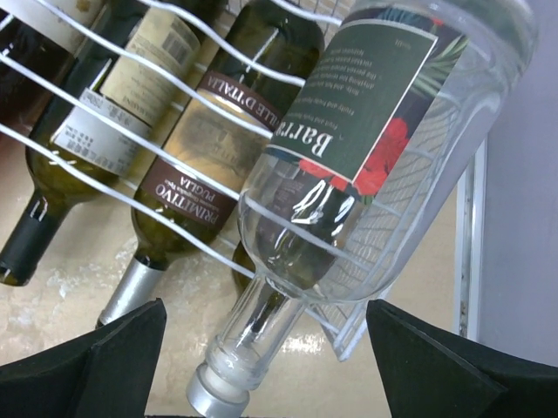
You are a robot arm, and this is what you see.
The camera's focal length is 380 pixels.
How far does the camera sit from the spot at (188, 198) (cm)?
27
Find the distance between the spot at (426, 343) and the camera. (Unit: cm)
9
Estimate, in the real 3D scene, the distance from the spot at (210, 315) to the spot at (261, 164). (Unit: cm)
21
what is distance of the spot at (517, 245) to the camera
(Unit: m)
0.36
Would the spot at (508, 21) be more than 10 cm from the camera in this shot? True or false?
true
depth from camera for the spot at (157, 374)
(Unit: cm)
35
